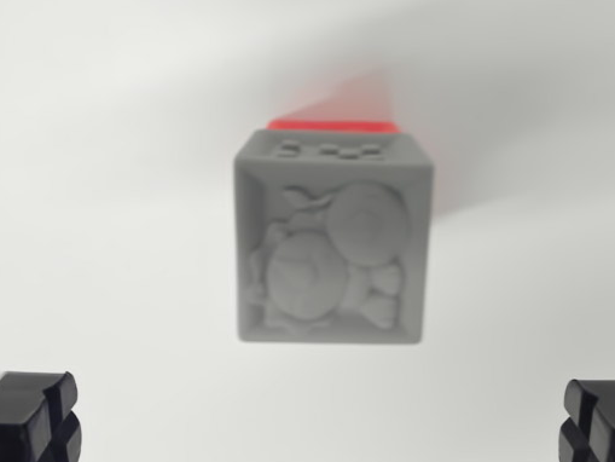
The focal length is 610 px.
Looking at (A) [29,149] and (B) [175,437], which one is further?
(B) [175,437]

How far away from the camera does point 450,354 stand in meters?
0.293

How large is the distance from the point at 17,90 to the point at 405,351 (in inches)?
8.21

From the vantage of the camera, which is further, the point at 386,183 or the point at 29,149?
the point at 29,149

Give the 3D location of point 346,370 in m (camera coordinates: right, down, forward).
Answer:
(0.019, 0.068, 0.299)

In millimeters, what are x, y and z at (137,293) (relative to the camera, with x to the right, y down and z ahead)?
(-80, 29, 292)

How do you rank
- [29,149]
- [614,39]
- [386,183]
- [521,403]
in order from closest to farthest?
[386,183]
[614,39]
[29,149]
[521,403]

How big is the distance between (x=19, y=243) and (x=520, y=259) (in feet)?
0.751

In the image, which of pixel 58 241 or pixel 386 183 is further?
pixel 58 241

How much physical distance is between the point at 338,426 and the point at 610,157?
180 millimetres

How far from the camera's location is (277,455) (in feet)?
1.035

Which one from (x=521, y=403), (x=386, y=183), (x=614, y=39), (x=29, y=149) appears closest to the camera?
(x=386, y=183)

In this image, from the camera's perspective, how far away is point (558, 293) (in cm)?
28.1

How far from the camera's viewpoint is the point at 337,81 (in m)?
0.258

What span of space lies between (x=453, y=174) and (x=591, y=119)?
6.2 cm

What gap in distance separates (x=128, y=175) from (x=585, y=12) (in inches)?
8.03

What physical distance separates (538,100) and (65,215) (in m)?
0.213

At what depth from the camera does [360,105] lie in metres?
0.260

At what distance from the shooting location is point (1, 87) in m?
0.266

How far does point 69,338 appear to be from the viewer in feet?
0.989

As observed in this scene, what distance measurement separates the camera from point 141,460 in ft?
1.051

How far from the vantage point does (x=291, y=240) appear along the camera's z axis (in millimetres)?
170

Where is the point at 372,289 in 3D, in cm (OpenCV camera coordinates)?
(1.9, 1.7, 17.3)
